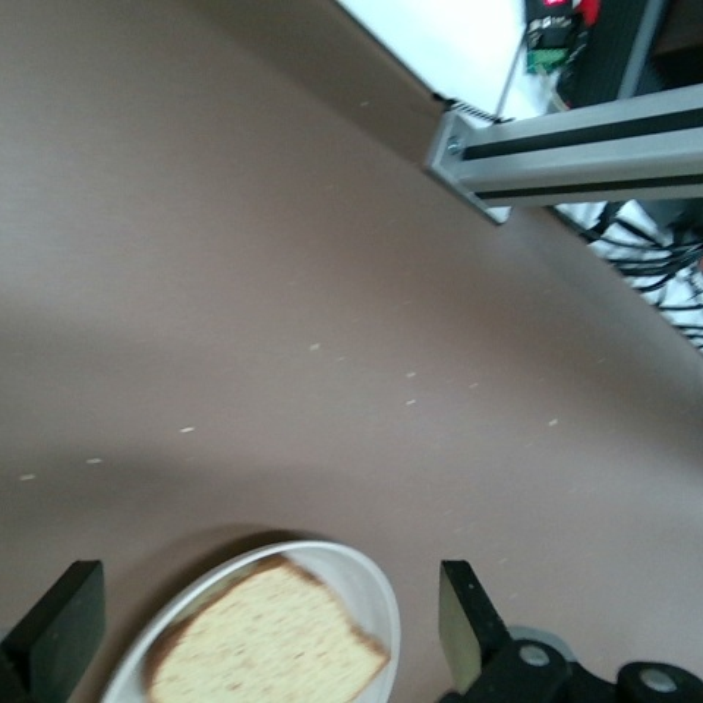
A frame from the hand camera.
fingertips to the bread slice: 20.7 cm
